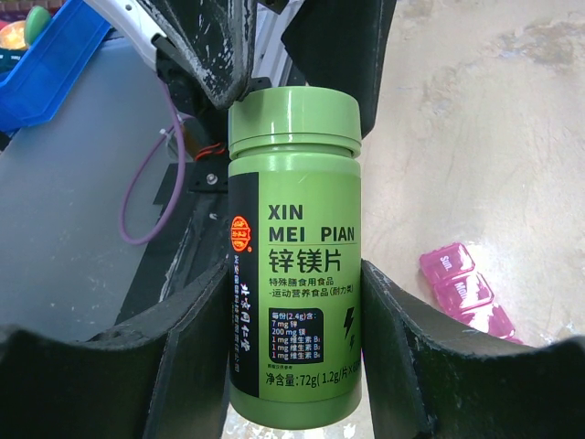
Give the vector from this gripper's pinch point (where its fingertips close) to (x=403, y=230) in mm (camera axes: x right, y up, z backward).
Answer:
(102, 12, -201)

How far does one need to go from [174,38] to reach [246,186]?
49 mm

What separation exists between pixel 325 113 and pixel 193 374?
83 millimetres

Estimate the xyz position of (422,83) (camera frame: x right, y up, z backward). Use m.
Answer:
(0.152, 0.175, -0.442)

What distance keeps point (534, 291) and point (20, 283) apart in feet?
1.88

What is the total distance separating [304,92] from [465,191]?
291 millimetres

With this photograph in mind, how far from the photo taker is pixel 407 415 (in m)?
0.08

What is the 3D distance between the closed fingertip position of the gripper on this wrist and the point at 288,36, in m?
0.11

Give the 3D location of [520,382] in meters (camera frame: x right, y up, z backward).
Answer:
(0.028, -0.020, -0.045)

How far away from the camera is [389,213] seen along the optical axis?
364 mm

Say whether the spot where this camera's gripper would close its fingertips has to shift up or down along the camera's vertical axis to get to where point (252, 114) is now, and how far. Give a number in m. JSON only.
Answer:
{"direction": "up", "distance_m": 0.053}

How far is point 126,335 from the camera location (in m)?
0.07

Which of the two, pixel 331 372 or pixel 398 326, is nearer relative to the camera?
pixel 398 326

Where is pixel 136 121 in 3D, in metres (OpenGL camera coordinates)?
(-0.256, 0.163, -0.560)

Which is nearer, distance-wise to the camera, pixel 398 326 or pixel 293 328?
pixel 398 326

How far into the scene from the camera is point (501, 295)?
11.65 inches

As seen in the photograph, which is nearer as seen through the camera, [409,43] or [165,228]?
[165,228]

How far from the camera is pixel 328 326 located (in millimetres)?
112

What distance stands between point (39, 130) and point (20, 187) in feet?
0.43

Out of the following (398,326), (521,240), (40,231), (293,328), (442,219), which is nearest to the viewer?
(398,326)

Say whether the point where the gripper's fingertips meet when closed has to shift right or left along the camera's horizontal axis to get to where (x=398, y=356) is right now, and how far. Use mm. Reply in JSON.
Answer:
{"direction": "right", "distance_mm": 25}

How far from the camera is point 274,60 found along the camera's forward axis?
54.6 centimetres

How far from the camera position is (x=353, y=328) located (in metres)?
0.12

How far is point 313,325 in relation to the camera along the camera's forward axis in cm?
11.1

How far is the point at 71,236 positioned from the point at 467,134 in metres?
0.50

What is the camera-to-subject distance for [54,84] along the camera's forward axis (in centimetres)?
62.8

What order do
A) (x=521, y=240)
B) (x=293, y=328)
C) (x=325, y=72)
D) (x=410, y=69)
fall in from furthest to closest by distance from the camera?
(x=410, y=69)
(x=521, y=240)
(x=325, y=72)
(x=293, y=328)
